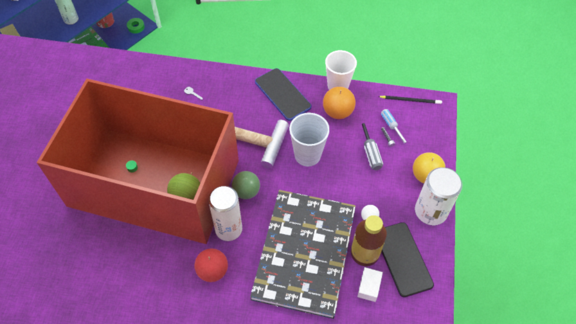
Query: Does the book at <304, 254> fall at a range of less than 1.7 feet from the camera?
Result: nope
Query: Tell me how far it is between pixel <119, 215> and the screwdriver at <391, 123>. I need it in feet. Round it.
Result: Approximately 2 feet.
Query: What distance separates the book at <304, 254> from pixel <164, 224> (feet)? Round it.
Result: Around 1 foot, point to point.
